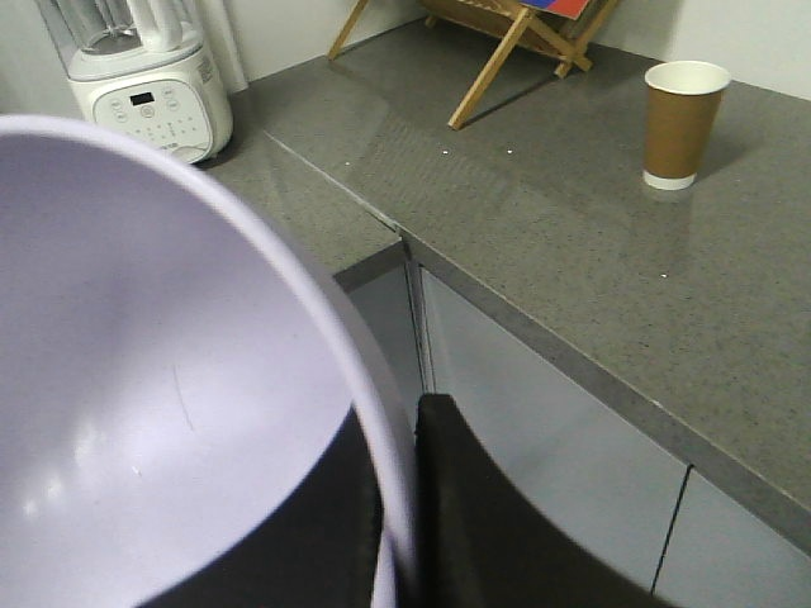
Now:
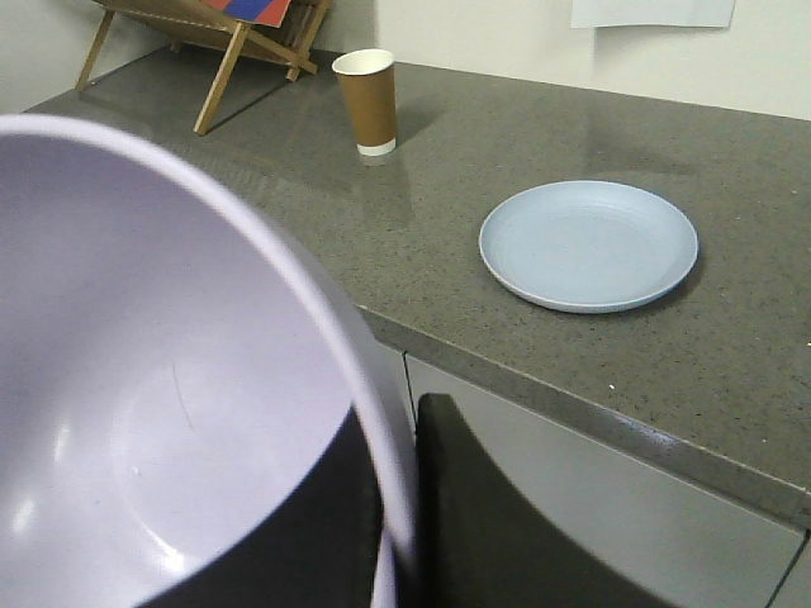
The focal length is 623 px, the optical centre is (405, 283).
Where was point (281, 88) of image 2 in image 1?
[547, 84]
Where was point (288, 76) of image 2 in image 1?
[556, 71]
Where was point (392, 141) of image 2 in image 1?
[692, 175]
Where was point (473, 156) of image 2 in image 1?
[804, 214]
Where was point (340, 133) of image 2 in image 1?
[618, 151]
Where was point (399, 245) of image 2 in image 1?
[704, 322]
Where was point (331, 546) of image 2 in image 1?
on the gripper
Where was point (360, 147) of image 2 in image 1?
[648, 176]
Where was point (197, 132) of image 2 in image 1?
[451, 126]
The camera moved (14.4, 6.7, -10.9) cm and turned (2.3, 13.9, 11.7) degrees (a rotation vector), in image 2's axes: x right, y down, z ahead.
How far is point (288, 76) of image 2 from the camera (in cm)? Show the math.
Match in image 1: (556, 71)
Lens distortion: small
With the camera's turn undone = (556, 71) rotated by (-2.3, -13.9, -11.7) degrees = (360, 92)
Disparity in x = 360 - 288 = 72 px
Pixels from centre = 360 - 405 = -45 px
Depth = (focal length × move right - pixels from centre × move ahead) / disparity = (623 × 14.4 - (-45) × (-10.9)) / 72 = (8971.2 - 490.5) / 72 = 8480.7 / 72 = 117.8 cm
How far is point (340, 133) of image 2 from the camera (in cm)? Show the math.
Match in image 1: (618, 151)
Lens distortion: small
With the camera's turn undone = (618, 151) rotated by (-2.3, -13.9, -11.7) degrees = (433, 159)
Disparity in x = 433 - 340 = 93 px
Pixels from centre = 433 - 405 = 28 px
Depth = (focal length × move right - pixels from centre × move ahead) / disparity = (623 × 14.4 - 28 × (-10.9)) / 93 = (8971.2 - (-305.2)) / 93 = 9276.4 / 93 = 99.7 cm
